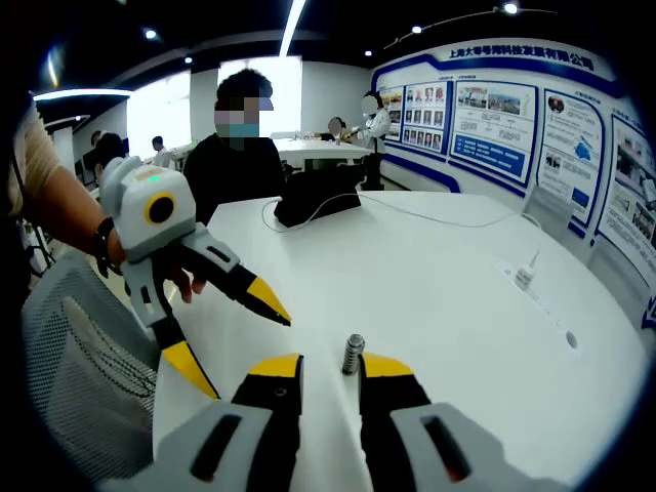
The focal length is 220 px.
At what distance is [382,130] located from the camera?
2015 millimetres

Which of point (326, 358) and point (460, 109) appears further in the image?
point (460, 109)

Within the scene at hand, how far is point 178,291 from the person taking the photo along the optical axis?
266 mm

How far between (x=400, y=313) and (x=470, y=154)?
2568mm

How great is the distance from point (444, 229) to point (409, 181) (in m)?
3.162

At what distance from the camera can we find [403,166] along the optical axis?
331.7 cm

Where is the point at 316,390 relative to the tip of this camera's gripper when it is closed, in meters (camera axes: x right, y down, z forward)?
(-0.018, 0.066, 0.049)

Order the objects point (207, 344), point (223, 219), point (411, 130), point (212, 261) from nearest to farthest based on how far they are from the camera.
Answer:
1. point (212, 261)
2. point (207, 344)
3. point (223, 219)
4. point (411, 130)

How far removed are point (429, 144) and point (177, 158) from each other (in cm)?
429.0

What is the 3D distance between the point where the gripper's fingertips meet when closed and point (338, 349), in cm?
9.8

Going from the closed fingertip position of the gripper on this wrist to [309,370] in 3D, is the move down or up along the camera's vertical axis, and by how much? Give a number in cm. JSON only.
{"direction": "down", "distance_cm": 5.4}

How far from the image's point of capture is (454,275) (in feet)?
1.071

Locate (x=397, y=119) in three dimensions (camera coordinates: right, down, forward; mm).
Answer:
(1143, -2342, 3119)

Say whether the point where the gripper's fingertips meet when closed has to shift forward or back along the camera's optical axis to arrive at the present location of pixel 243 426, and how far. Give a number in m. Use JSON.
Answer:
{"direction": "back", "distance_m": 0.083}

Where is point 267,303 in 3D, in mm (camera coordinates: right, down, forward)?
(-52, 40, 165)

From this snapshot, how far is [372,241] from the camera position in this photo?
1.346ft

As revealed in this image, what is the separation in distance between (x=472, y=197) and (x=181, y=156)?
14.447ft

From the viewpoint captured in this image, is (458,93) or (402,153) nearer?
(458,93)

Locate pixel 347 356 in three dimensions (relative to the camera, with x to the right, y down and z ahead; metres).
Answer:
(0.014, 0.088, 0.171)

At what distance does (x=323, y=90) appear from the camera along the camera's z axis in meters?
3.352

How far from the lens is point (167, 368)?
163mm

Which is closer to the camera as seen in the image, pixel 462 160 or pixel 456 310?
pixel 456 310

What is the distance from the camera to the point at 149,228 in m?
0.115

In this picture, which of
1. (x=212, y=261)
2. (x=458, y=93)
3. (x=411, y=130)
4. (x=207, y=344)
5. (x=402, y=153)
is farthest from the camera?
(x=402, y=153)

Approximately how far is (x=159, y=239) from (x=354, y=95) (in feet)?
15.538

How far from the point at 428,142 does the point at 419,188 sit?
28.98 inches

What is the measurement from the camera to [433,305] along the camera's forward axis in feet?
0.883
